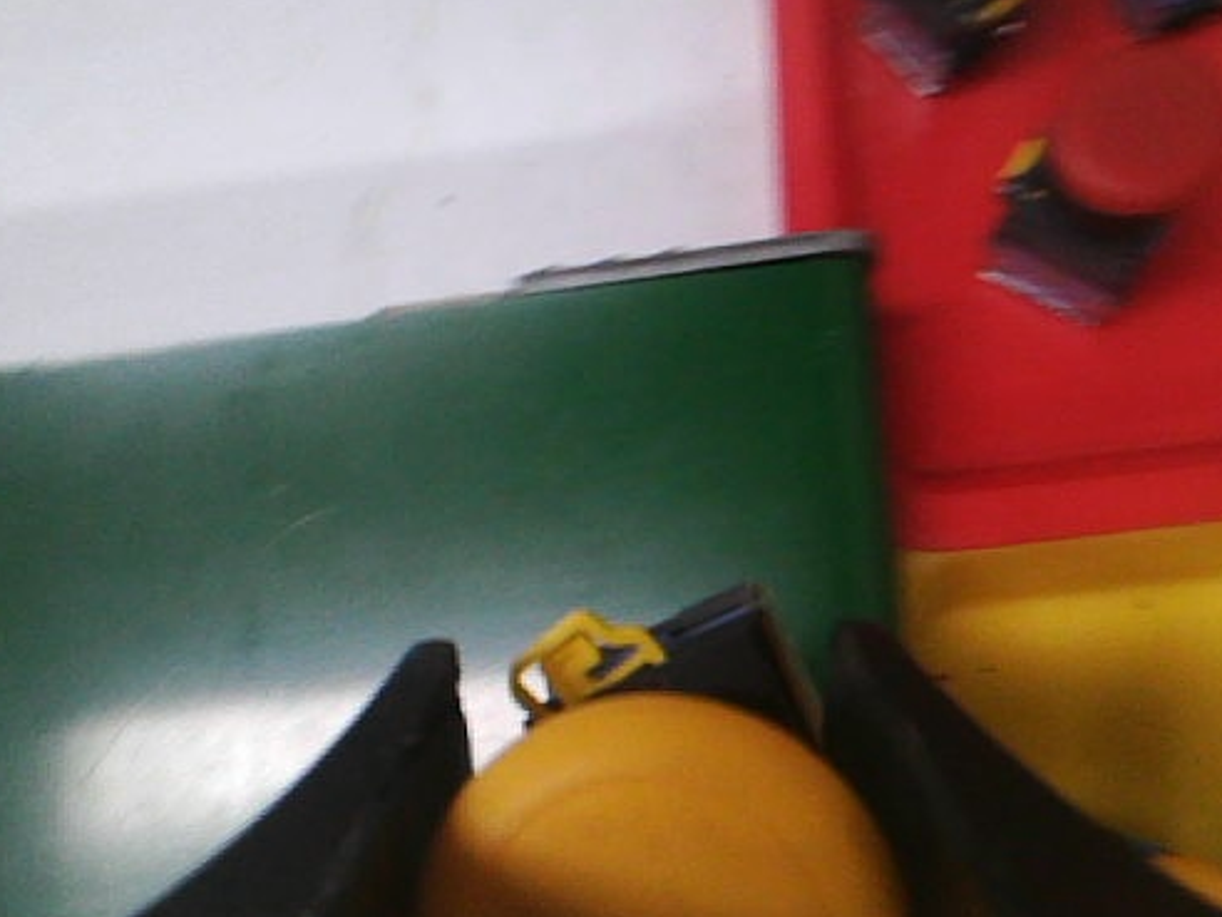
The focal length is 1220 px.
How far is the yellow tray from where the picture was taken? (in cm) Just the number. Answer: 30.1
The red button at (x=1143, y=125) width? (in cm) Just the number. Answer: 3.2
Report the depth value at the red button at (x=1143, y=125). (in cm) Just the number. Answer: 25.6
